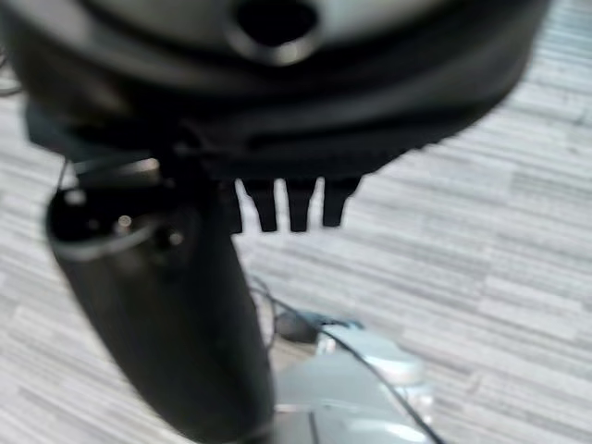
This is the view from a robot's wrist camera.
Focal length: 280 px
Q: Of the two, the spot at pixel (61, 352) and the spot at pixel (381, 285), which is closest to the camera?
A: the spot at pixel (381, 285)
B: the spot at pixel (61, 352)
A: A: the spot at pixel (381, 285)
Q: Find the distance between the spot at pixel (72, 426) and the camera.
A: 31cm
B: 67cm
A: B: 67cm
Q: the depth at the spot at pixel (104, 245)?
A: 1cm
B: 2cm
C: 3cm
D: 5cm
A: D: 5cm
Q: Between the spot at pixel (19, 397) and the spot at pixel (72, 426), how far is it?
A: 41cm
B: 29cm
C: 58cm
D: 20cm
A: D: 20cm
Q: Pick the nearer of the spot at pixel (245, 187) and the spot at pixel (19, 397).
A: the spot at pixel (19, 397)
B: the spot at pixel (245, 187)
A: B: the spot at pixel (245, 187)
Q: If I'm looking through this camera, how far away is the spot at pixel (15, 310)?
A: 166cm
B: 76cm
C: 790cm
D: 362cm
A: B: 76cm
